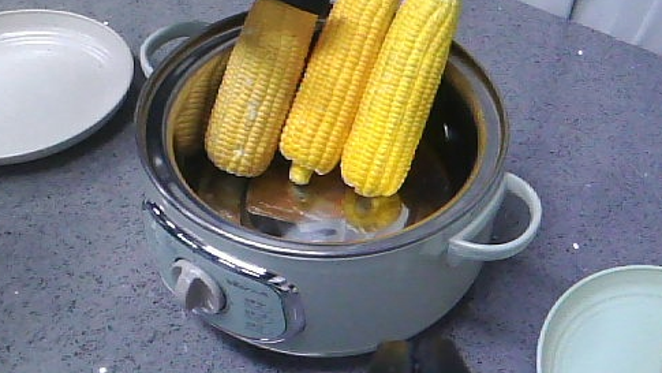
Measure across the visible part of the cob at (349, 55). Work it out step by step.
True span ≈ 3.9 cm
Opposite edges: (317, 43), (371, 63)
Span in the image = √((371 - 317)² + (63 - 43)²) = 58 px
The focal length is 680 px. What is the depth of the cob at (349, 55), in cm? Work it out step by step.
Distance from the camera = focal length × true span / span in the image = 680 × 3.9 / 58 = 45.7 cm
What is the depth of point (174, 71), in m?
0.448
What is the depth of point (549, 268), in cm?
54.4
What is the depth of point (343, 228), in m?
0.499
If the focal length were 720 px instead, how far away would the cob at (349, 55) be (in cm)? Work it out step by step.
Distance from the camera = focal length × true span / span in the image = 720 × 3.9 / 58 = 48.4 cm
